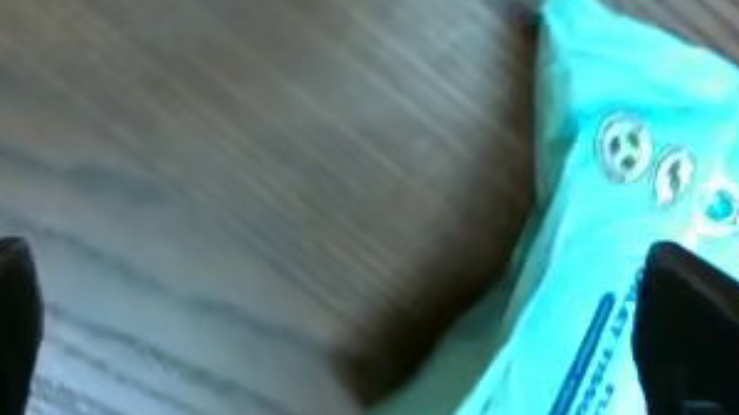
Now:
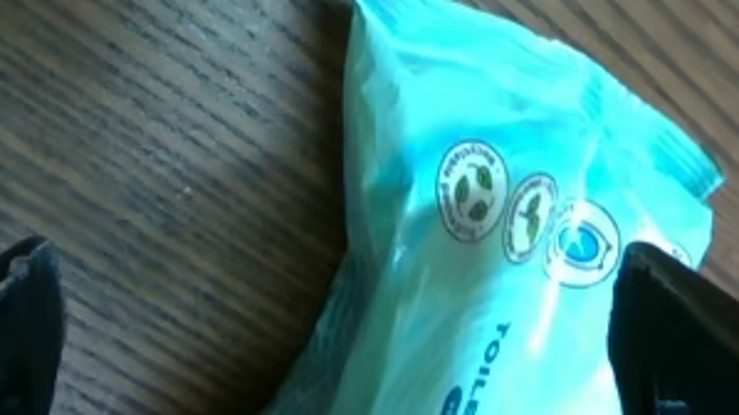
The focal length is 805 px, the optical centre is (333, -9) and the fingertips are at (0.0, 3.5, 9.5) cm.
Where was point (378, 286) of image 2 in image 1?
[553, 210]
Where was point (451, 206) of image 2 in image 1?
[605, 156]
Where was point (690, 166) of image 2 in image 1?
out of view
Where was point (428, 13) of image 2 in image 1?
[600, 24]
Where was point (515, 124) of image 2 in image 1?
[663, 107]
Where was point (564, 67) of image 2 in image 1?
[712, 73]
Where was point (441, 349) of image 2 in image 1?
[595, 253]
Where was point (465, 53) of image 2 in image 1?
[627, 53]
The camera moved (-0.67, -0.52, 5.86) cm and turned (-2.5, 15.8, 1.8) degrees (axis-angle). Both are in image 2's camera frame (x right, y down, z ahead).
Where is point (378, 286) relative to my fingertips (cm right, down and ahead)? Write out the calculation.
Match in image 1: (553, 210)
Lens distortion: small
Without the rotation = (553, 210) rotated by (2.5, -15.8, -1.8) degrees = (331, 162)
Disparity in y = 162 - 286 = -124 px
Pixels from centre = 162 - (-9) = 171 px
Depth = (focal length · move down - pixels from centre · move ahead) / disparity = (805 · (-0.52) - 171 · 5.86) / (-124) = (-418.6 - 1002.06) / (-124) = -1420.66 / (-124) = 11.5 cm
Right of the camera = (x - centre x) · depth / focal length = (378 - 333) · 11.5 / 805 = 0.6 cm
Down from the camera = (y - centre y) · depth / focal length = (286 - (-9)) · 11.5 / 805 = 4.2 cm
Offset = (right, down, depth) - fingertips = (0.6, 4.2, 11.5) - (0.0, 3.5, 9.5) = (0.6, 0.7, 2.0) cm
Between the fingers? no
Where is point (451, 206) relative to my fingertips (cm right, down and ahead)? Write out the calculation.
Match in image 1: (605, 156)
Lens distortion: small
Without the rotation = (605, 156) rotated by (2.5, -15.8, -1.8) degrees = (376, 107)
Disparity in y = 107 - 206 = -99 px
Pixels from centre = 107 - (-9) = 116 px
Depth = (focal length · move down - pixels from centre · move ahead) / disparity = (805 · (-0.52) - 116 · 5.86) / (-99) = (-418.6 - 679.76) / (-99) = -1098.36 / (-99) = 11.1 cm
Right of the camera = (x - centre x) · depth / focal length = (451 - 333) · 11.1 / 805 = 1.6 cm
Down from the camera = (y - centre y) · depth / focal length = (206 - (-9)) · 11.1 / 805 = 3.0 cm
Offset = (right, down, depth) - fingertips = (1.6, 3.0, 11.1) - (0.0, 3.5, 9.5) = (1.6, -0.5, 1.6) cm
Between the fingers? no
